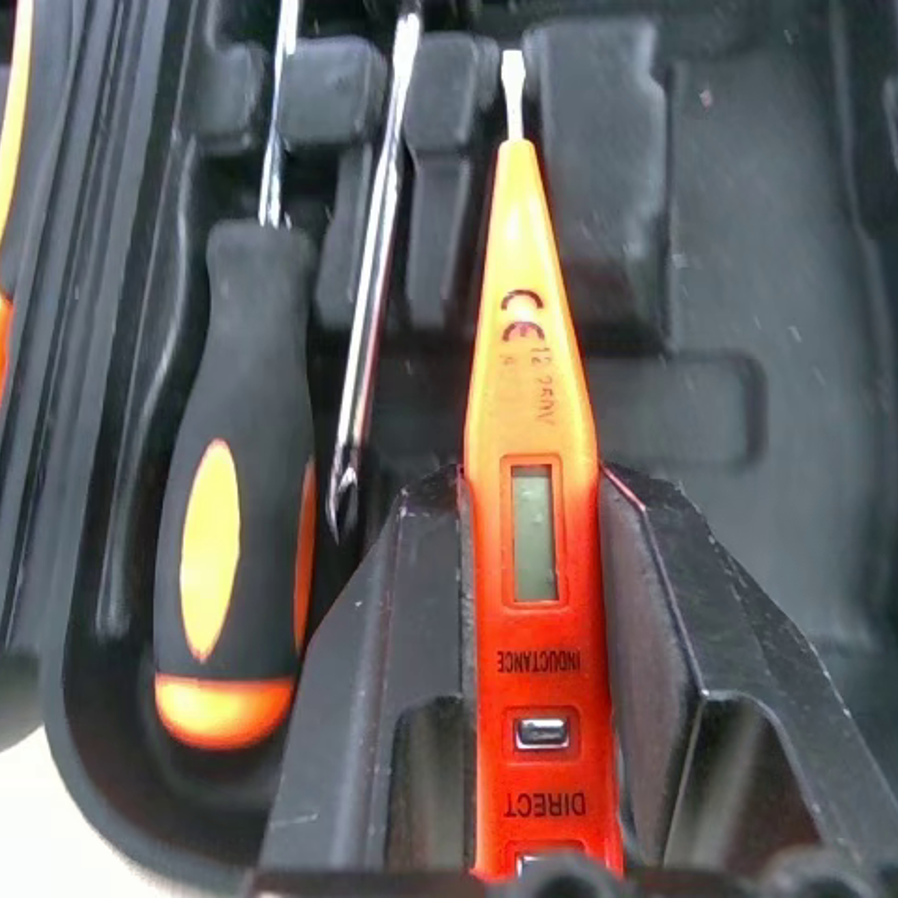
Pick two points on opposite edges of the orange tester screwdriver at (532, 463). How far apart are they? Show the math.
Real span ≈ 1.6 cm
Edge pixels: (464, 466), (599, 462)
Apparent span = √((599 − 464)² + (466 − 462)²) = 135 px
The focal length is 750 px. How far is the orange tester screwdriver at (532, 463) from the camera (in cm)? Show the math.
Distance from the camera = focal length × real span / apparent span = 750 × 1.6 / 135 = 8.9 cm
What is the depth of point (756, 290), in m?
0.12
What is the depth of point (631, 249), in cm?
10.5
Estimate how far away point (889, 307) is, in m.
0.11
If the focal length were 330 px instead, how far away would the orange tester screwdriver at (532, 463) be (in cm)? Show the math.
Distance from the camera = focal length × real span / apparent span = 330 × 1.6 / 135 = 3.9 cm
